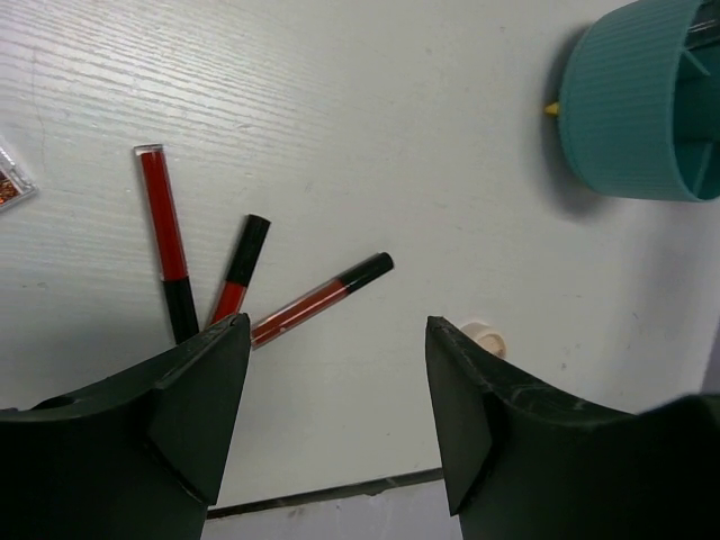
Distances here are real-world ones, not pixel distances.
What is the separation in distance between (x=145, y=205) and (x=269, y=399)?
0.443 ft

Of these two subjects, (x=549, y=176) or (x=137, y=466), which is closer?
(x=137, y=466)

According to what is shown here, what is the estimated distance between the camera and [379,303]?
302 mm

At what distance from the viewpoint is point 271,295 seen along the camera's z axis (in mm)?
261

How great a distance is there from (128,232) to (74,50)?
83 mm

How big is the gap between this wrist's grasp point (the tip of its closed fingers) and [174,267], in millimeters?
112

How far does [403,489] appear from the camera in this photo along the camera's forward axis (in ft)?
1.129

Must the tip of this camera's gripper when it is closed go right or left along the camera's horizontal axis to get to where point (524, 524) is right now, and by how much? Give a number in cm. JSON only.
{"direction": "right", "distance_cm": 3.3}

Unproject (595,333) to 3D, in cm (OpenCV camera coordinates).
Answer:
(24.9, 6.0, 44.7)

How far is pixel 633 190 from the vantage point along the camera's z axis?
1.078 feet

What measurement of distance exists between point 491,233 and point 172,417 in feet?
0.987

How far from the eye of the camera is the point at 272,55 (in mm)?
236

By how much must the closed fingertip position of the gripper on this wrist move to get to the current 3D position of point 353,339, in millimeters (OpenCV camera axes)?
(7, 27, 147)

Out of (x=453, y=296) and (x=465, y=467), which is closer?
(x=465, y=467)

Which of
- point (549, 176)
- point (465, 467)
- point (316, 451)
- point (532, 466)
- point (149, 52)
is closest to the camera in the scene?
point (532, 466)

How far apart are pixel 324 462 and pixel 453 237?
7.25 inches

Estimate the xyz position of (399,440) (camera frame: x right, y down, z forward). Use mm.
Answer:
(37, 127, 336)

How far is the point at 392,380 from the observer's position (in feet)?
1.052

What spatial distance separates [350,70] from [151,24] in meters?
0.108

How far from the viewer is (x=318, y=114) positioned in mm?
255

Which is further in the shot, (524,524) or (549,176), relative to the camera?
(549,176)

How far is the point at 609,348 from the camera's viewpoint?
1.529ft

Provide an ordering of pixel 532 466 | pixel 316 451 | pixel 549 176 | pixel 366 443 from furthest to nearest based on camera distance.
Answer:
pixel 549 176 > pixel 366 443 > pixel 316 451 > pixel 532 466

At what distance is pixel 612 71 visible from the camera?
29.4 cm

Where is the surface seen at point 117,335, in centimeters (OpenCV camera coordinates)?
(-11.9, 3.1, 22.3)

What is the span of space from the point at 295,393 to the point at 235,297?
0.080 m

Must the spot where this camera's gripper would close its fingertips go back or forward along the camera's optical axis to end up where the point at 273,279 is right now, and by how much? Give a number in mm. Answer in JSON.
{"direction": "forward", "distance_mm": 111}
